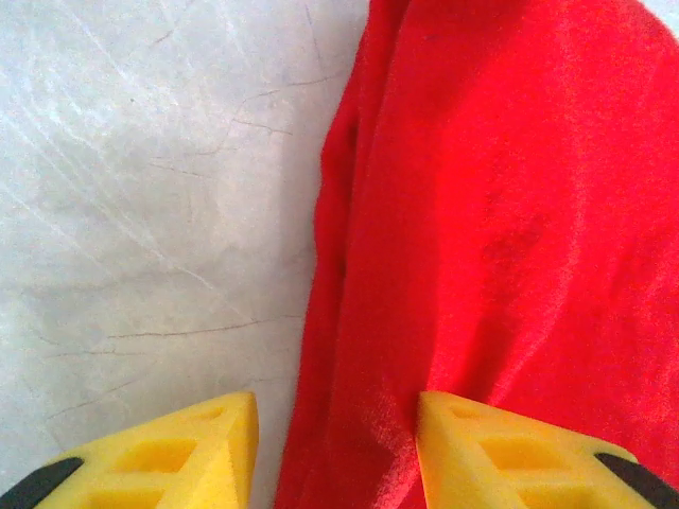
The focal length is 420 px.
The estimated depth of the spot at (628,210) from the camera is 14 cm.
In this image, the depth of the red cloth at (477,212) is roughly 11 cm.
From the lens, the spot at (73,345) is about 8 cm away.
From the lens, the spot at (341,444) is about 9 cm away.
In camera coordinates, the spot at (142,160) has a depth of 8 cm.
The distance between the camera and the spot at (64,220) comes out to 8 cm.
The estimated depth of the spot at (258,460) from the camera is 10 cm.
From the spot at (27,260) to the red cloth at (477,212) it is 10 cm.
